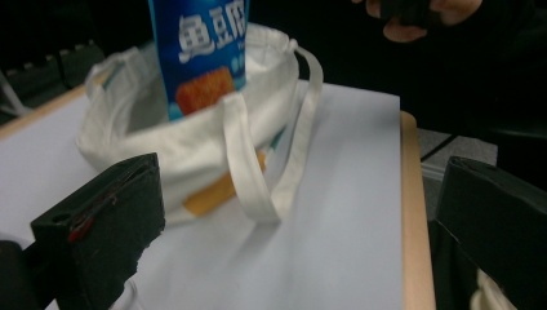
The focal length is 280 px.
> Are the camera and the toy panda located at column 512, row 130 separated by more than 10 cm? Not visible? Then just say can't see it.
can't see it
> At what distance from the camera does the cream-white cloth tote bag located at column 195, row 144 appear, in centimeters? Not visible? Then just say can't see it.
23.4 cm
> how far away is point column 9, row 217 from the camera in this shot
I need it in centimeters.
27.6 cm
